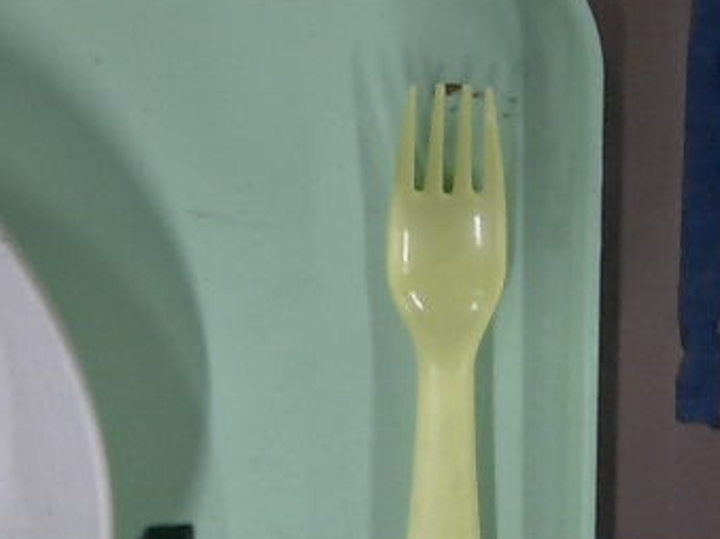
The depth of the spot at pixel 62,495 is 22.6 cm.
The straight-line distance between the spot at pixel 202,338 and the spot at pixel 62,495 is 4.7 cm.
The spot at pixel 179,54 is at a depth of 20.4 cm.
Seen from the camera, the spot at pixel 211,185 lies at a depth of 21.1 cm.
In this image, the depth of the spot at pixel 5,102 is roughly 20.8 cm.
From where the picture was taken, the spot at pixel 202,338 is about 21.9 cm away.
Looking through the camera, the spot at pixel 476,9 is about 19.9 cm away.
